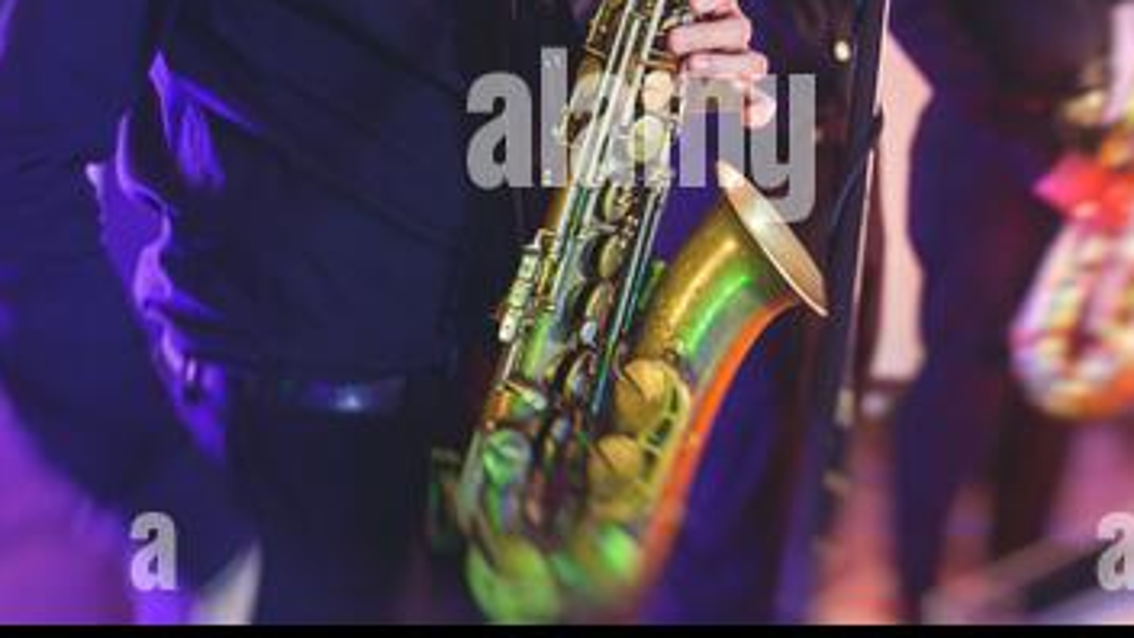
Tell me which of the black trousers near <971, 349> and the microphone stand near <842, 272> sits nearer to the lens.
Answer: the microphone stand
